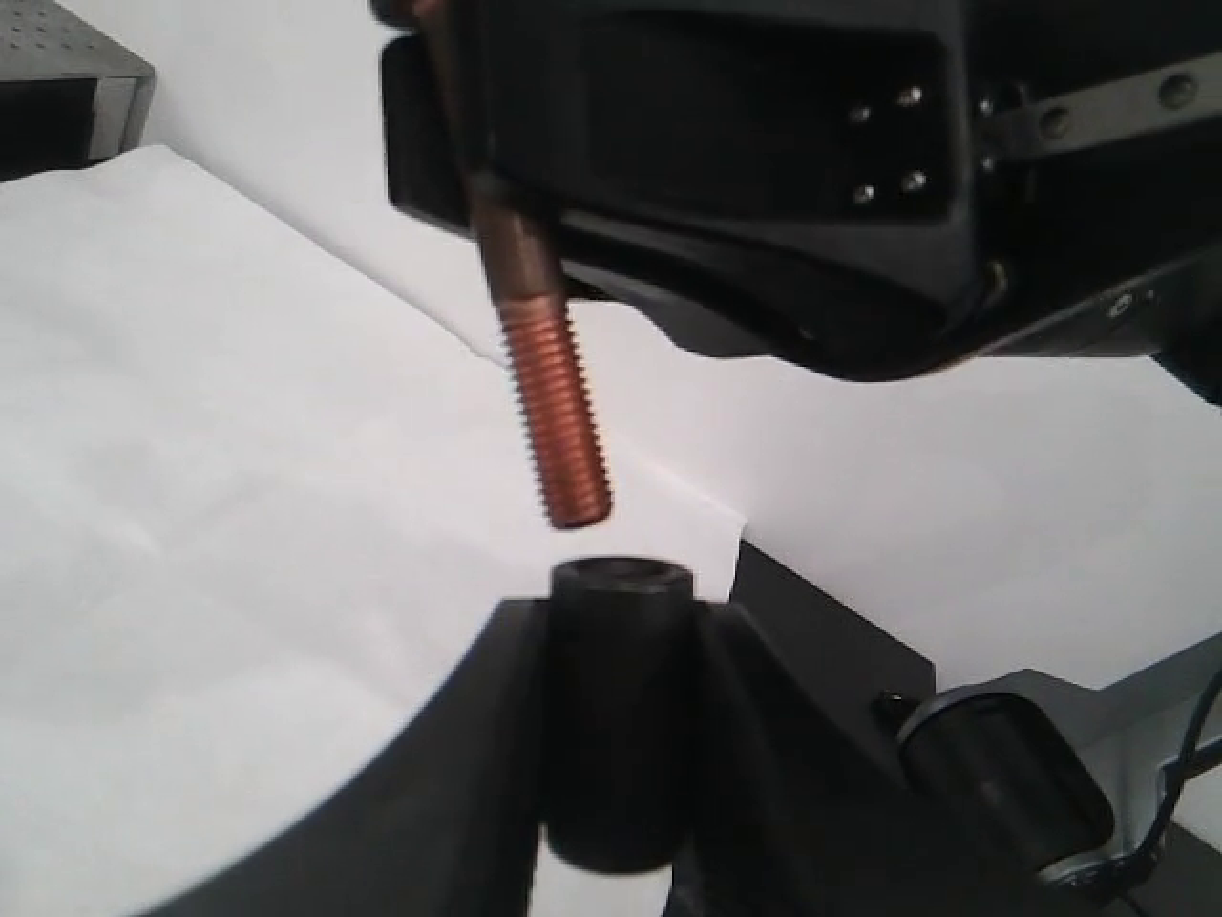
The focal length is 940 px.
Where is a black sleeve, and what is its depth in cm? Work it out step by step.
Position in the image: (615, 717)
Endpoints: (616, 874), (623, 559)
Size in the image = √((623 − 616)² + (874 − 559)²) = 315 px
Physical size ≈ 3.4 cm
Distance = focal length × physical size / size in the image = 940 × 3.4 / 315 = 10.1 cm
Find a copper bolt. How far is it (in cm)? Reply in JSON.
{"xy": [556, 409], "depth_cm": 10.7}
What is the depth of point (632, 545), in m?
0.650
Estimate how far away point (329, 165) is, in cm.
73.1
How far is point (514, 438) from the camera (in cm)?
68.3
